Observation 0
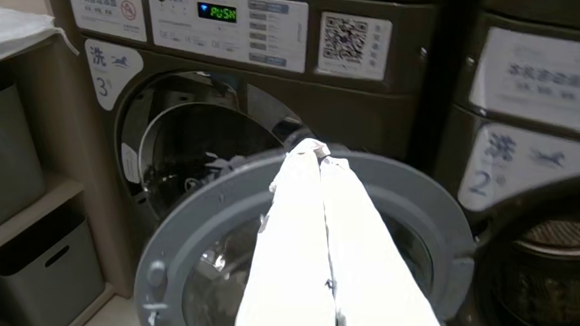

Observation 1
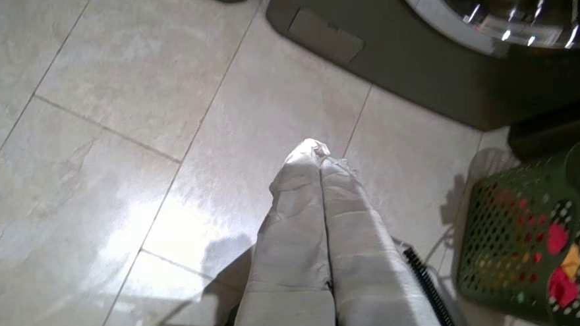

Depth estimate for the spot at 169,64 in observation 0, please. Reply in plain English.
Roughly 74.6 cm from the viewpoint.
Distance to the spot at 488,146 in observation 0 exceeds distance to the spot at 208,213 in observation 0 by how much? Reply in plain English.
Approximately 8.2 cm.
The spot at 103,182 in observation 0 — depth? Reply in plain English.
Around 107.7 cm.
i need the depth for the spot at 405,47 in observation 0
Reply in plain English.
Depth: 59.4 cm.
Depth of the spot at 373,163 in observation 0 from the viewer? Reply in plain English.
I'd estimate 53.8 cm.
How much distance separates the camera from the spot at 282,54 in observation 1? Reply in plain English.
It's roughly 109.5 cm from the lens.
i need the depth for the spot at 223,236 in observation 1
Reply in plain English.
Around 97.1 cm.
